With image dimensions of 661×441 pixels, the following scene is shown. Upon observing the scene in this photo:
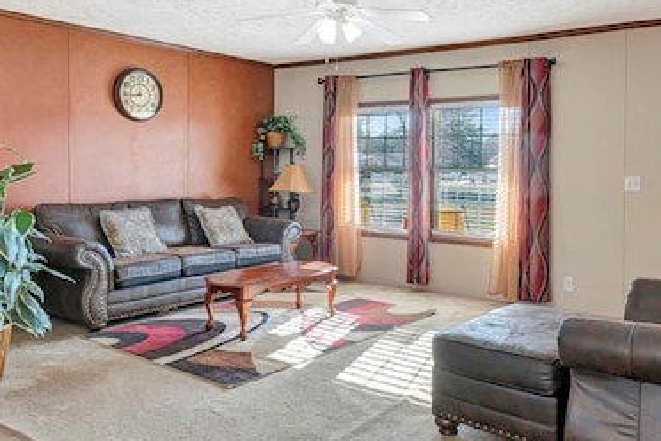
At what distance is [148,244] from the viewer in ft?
18.2

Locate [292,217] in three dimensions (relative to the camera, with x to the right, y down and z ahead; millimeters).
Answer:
(-423, -36, 7237)

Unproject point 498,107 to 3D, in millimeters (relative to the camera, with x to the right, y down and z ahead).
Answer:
(1582, -1061, 5744)

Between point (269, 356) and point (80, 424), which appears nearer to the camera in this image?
point (80, 424)

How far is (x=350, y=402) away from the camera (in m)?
3.32

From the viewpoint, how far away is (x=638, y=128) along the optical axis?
4.87 meters

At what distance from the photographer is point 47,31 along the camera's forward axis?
17.5 ft

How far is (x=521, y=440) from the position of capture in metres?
2.56

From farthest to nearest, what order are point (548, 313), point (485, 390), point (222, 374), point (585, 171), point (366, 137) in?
point (366, 137) > point (585, 171) > point (222, 374) > point (548, 313) > point (485, 390)

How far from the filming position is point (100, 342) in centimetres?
451

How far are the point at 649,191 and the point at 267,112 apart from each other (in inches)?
170

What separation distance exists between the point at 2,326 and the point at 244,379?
1346 millimetres

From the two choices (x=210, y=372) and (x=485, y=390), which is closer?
(x=485, y=390)

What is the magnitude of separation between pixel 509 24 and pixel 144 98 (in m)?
3.44

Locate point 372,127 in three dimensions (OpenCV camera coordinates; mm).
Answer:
(462, -1014, 6739)

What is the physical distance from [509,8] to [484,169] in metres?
1.78

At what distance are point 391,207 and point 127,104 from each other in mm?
2793

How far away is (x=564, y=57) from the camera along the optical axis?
5.24 metres

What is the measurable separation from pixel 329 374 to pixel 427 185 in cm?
289

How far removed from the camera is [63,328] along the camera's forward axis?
16.1 feet

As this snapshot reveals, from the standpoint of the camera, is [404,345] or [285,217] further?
[285,217]

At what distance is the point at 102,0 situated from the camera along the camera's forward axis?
4623 millimetres

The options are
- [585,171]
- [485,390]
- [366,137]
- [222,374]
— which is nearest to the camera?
[485,390]
